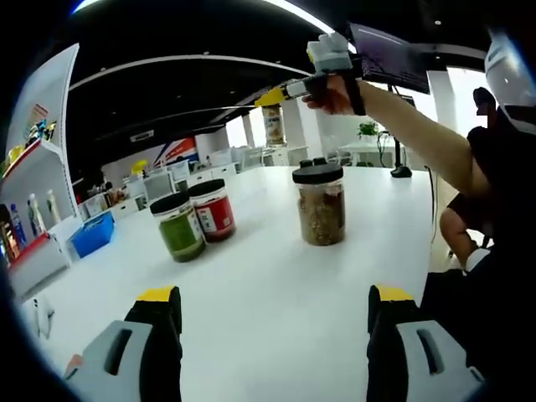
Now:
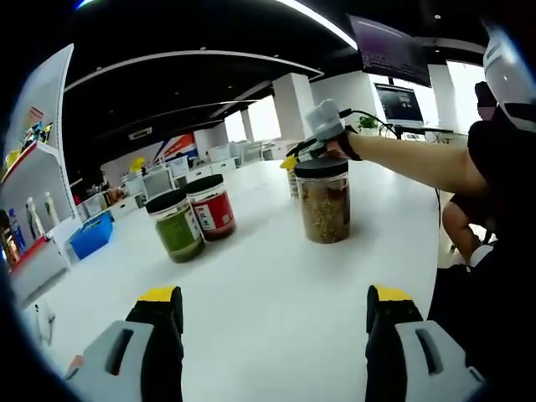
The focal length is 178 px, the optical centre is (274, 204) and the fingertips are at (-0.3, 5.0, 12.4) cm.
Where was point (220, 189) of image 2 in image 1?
[222, 193]
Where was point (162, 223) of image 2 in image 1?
[166, 223]
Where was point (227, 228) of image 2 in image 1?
[227, 230]
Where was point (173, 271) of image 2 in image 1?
[174, 271]
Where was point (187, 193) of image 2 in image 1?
[190, 195]
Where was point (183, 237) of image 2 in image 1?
[186, 238]
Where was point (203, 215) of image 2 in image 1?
[205, 218]
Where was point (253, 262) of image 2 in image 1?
[252, 262]
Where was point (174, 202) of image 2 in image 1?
[177, 204]
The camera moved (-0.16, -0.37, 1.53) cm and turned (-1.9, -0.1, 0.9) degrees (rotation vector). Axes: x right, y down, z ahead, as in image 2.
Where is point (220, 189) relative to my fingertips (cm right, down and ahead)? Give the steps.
Match in image 1: (222, 193)
Lens distortion: small
Corrected for the turn = (222, 193) rotated by (1.9, 0.1, -0.9) degrees = (222, 188)
Parallax in x = 222 - 220 = 2 px, too small to triangulate
Depth by eye ≈ 33.7 cm
Right of the camera ≈ -10.5 cm
Down from the camera ≈ -2.8 cm
Offset = (right, down, depth) - fingertips = (-10.5, -2.8, 33.7) - (-0.3, 5.0, 12.4) = (-10.2, -7.8, 21.3) cm
Between the fingers? no
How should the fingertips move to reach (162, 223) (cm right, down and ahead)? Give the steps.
Match in image 1: (166, 223)
Lens distortion: too large to triangulate
Depth by eye ≈ 25.9 cm
Right of the camera ≈ -19.0 cm
Down from the camera ≈ 3.3 cm
Offset = (right, down, depth) - fingertips = (-19.0, 3.3, 25.9) - (-0.3, 5.0, 12.4) = (-18.7, -1.7, 13.5) cm
Between the fingers? no
